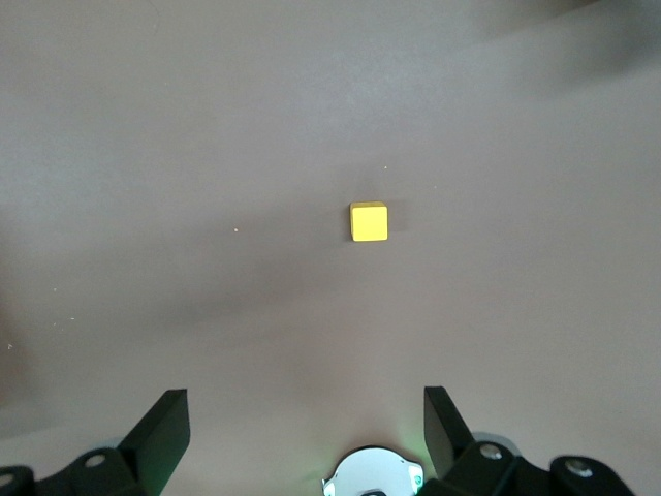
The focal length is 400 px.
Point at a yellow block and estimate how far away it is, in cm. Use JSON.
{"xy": [368, 214], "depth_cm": 56.8}
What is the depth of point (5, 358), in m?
0.67
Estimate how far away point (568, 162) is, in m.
0.60
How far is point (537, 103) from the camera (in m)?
0.58
